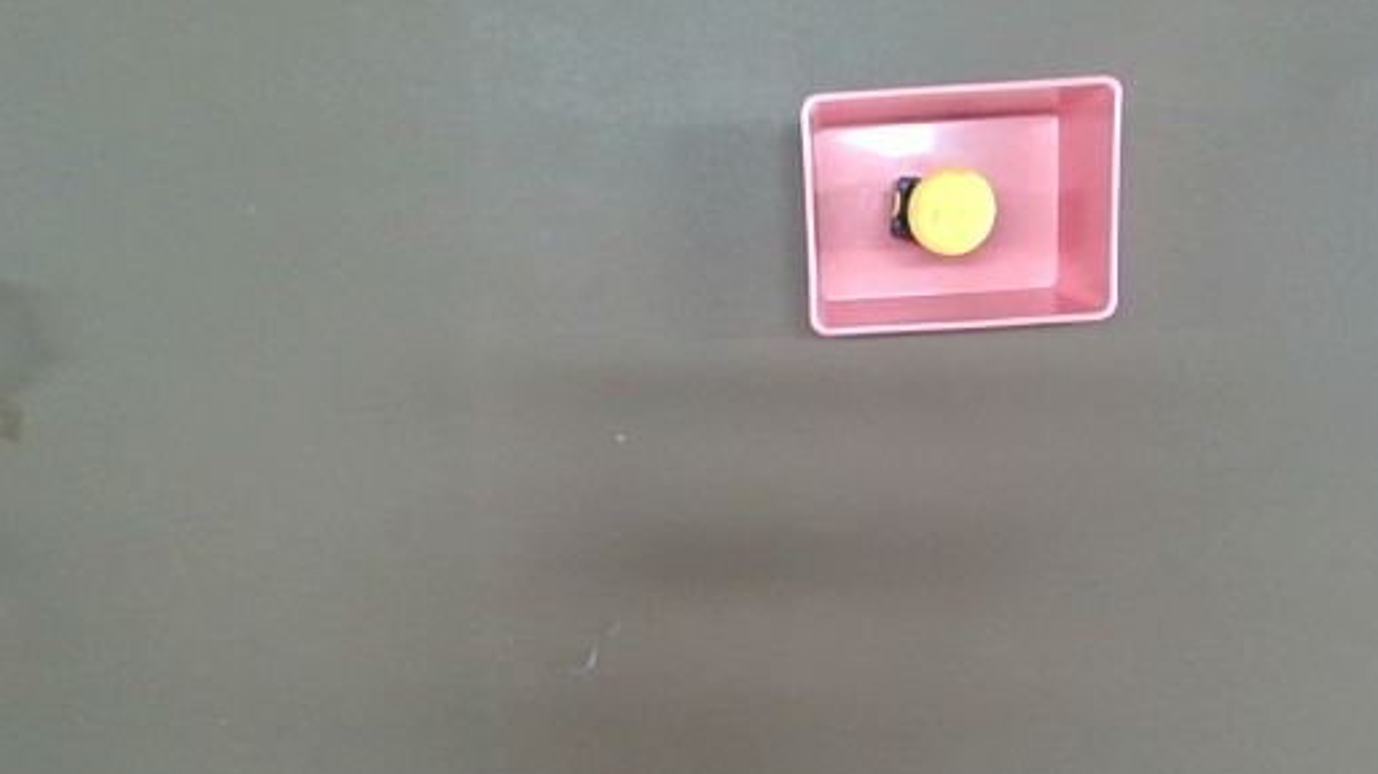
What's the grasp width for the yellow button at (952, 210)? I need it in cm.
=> I'd put it at 3.9 centimetres.
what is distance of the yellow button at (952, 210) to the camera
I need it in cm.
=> Estimated at 46.5 centimetres.
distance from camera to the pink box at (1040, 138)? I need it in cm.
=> That's 53.5 centimetres.
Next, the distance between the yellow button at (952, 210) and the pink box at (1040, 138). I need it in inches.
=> Around 4.2 inches, point to point.
